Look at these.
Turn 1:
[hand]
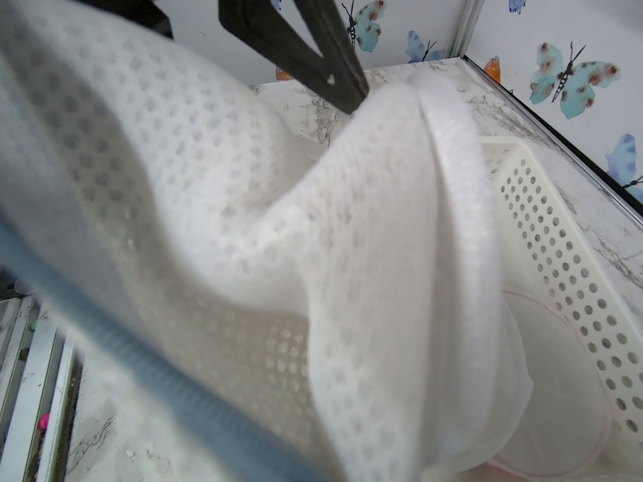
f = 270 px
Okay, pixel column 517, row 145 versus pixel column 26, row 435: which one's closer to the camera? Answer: Pixel column 26, row 435.
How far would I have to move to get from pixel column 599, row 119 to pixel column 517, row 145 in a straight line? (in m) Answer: Approximately 0.242m.
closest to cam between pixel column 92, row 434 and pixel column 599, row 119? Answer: Pixel column 92, row 434.
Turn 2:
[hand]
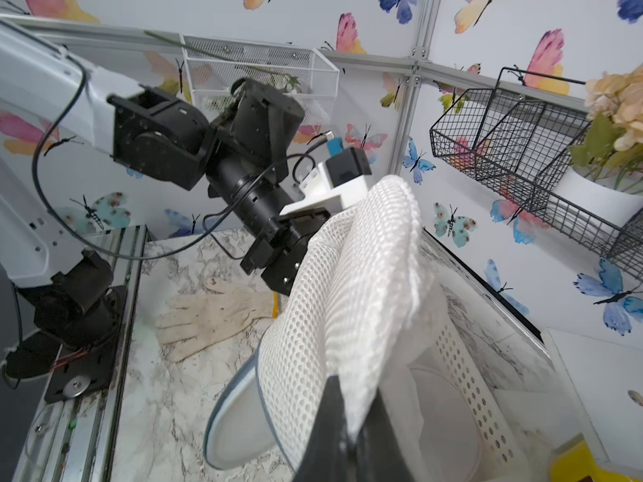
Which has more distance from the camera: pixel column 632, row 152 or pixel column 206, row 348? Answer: Pixel column 206, row 348.
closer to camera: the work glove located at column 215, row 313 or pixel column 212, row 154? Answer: Pixel column 212, row 154.
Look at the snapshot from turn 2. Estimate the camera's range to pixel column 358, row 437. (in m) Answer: Approximately 0.066m.
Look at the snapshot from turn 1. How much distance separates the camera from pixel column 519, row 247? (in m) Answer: Approximately 0.324m.
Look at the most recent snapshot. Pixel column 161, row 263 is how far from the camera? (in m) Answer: Approximately 0.639m.
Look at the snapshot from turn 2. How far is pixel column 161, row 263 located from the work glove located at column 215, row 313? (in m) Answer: Approximately 0.204m.
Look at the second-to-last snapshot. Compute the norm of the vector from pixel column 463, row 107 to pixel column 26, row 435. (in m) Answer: Approximately 0.394m.
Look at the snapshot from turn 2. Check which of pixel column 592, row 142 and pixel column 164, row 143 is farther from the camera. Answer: Pixel column 592, row 142.
